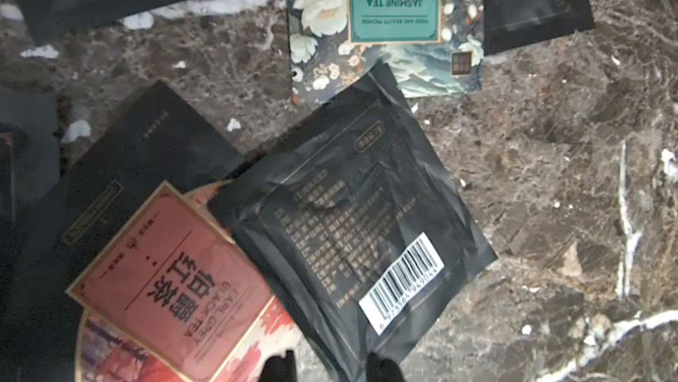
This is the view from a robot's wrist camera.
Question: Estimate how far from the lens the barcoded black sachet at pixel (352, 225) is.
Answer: 0.157 m

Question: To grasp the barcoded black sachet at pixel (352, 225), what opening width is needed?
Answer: 0.077 m

